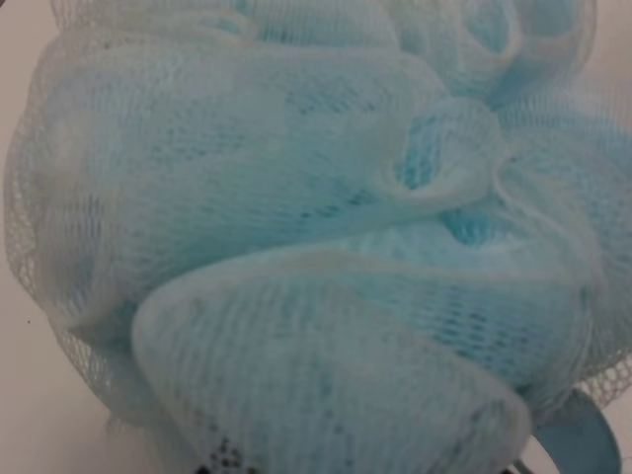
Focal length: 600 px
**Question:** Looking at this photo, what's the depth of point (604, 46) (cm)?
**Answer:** Maybe 38.9 cm.

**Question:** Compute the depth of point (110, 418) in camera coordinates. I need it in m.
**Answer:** Roughly 0.364 m.

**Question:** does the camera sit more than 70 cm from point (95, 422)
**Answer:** no

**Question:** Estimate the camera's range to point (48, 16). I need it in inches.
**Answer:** Roughly 18.7 in.

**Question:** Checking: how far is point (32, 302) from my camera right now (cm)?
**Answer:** About 39.9 cm from the camera.

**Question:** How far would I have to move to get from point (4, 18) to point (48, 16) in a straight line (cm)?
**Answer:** 4.1 cm or so.

